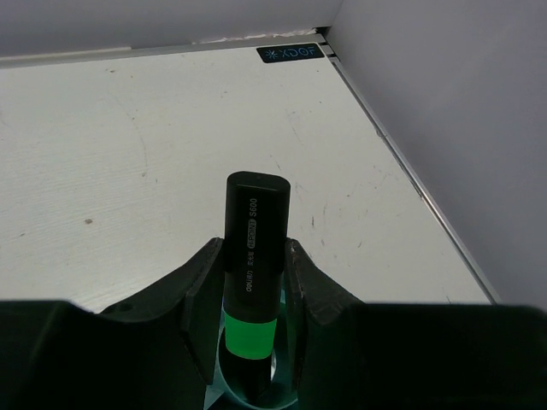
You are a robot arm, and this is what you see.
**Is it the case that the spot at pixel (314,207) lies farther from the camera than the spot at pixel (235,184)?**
yes

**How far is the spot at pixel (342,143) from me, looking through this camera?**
45.4cm

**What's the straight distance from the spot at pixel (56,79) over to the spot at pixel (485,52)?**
50.0cm

